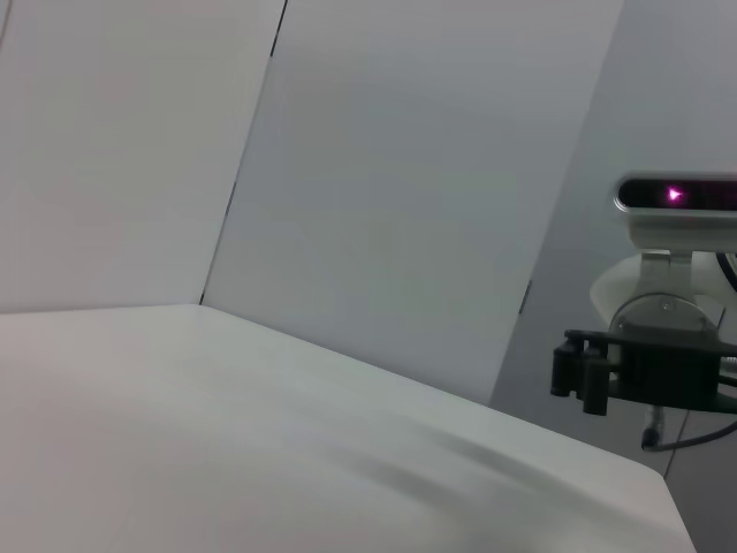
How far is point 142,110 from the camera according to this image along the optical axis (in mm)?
668

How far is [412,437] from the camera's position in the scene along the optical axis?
598 mm

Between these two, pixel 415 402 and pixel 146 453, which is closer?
pixel 146 453

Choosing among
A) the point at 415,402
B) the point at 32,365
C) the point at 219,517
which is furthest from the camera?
the point at 415,402

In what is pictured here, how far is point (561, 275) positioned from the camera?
130.3 cm

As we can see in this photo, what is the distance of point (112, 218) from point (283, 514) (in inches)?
15.99

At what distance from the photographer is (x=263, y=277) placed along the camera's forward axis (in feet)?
2.766

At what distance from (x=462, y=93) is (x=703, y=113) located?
0.678m

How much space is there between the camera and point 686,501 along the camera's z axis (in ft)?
3.992

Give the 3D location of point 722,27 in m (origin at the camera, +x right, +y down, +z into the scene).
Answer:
(0.635, -0.444, 1.241)

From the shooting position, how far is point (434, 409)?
0.702 meters

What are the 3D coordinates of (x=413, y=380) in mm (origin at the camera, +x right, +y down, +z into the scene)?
(60, 115, 794)

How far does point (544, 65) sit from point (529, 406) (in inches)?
28.81

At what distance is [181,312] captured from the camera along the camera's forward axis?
2.604 ft

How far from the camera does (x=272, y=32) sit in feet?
2.621

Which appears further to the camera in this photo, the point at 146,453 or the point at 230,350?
the point at 230,350

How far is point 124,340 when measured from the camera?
63.2 cm

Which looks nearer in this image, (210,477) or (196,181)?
(210,477)

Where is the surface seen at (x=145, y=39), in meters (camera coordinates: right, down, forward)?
(-0.195, -0.217, 0.641)

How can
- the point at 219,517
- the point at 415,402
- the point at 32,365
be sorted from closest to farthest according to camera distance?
the point at 219,517, the point at 32,365, the point at 415,402

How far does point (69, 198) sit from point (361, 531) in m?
0.412

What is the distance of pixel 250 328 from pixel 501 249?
0.981 ft

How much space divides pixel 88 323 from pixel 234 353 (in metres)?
0.137
